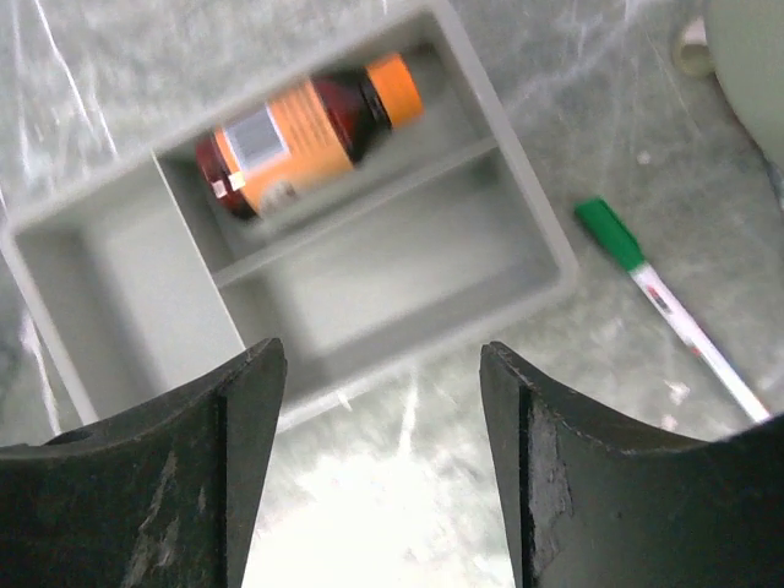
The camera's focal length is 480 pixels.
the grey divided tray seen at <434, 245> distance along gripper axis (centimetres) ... 9
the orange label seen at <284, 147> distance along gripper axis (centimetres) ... 9
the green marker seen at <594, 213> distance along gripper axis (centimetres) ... 9
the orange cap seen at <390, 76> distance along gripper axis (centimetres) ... 12
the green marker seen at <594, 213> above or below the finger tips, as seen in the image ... above
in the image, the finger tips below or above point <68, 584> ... above
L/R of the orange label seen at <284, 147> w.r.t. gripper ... left
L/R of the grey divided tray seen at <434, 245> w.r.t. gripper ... right
